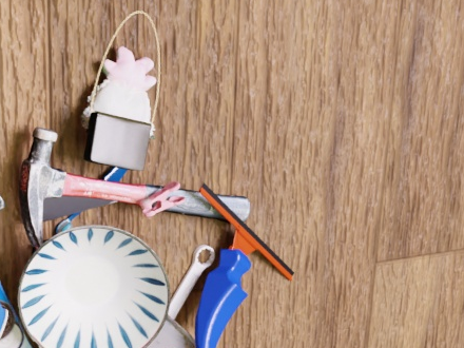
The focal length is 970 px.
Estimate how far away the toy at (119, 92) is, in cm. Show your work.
Opposite edges: (123, 46), (123, 119)
True span ≈ 8.7 cm
Span in the image = 119 - 46 = 73 px
Distance = focal length * true span / span in the image = 970 * 8.7 / 73 = 115.6 cm
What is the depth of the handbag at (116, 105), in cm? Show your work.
Opposite edges: (133, 11), (111, 175)
True span ≈ 19.2 cm
Span in the image = sqrt((133 - 111)^2 + (175 - 11)^2) = 165 px
Distance = focal length * true span / span in the image = 970 * 19.2 / 165 = 112.9 cm
